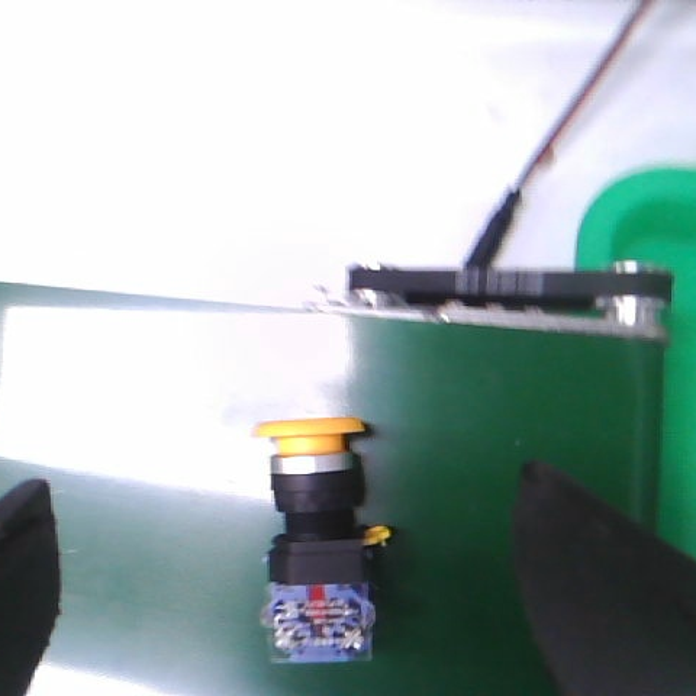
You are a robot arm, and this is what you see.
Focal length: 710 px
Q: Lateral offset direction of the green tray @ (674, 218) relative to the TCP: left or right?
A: Right
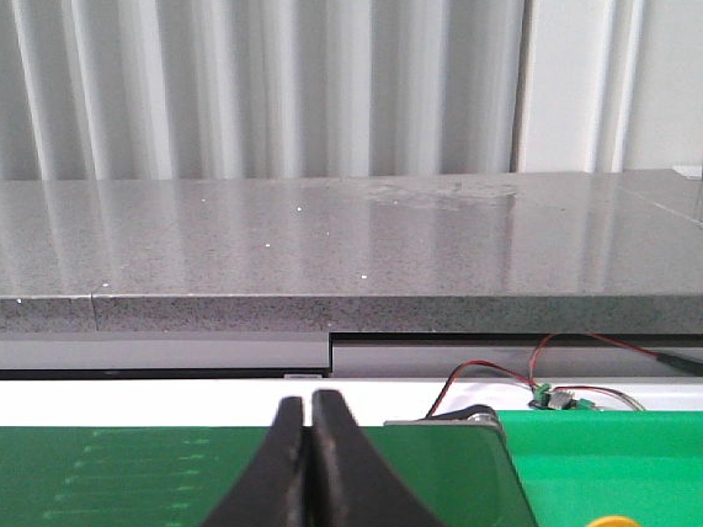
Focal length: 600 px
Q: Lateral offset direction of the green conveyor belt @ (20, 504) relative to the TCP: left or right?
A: Left
